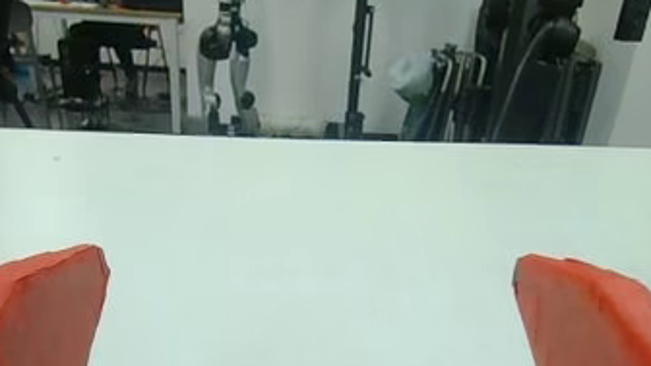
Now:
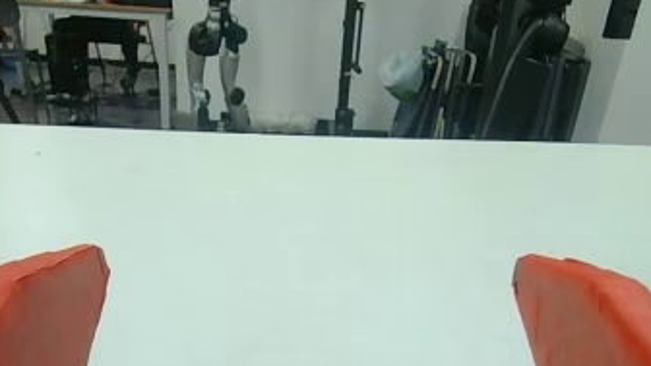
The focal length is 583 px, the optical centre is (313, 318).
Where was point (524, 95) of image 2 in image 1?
[534, 98]
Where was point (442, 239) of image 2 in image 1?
[448, 241]
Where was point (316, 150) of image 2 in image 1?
[323, 153]
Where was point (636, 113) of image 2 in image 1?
[647, 115]
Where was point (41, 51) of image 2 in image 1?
[54, 56]
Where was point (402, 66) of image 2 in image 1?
[411, 69]
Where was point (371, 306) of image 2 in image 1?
[374, 308]
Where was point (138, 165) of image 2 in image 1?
[146, 168]
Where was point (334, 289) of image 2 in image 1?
[338, 291]
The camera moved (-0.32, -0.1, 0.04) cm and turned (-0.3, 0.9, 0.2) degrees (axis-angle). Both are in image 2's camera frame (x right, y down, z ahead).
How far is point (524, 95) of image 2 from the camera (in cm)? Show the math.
In image 1: (534, 98)
Lens distortion: small
Without the rotation = (534, 98) rotated by (0.3, -0.9, -0.2) degrees = (523, 95)
Shift in x = 523 − 524 = -1 px, too small to triangulate
Estimated depth ≈ 166.7 cm
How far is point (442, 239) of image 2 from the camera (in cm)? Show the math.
In image 1: (448, 241)
Lens distortion: small
Without the rotation = (448, 241) rotated by (0.3, -0.9, -0.2) degrees = (438, 238)
Shift in x = 438 − 442 = -4 px, too small to triangulate
Estimated depth ≈ 43.3 cm
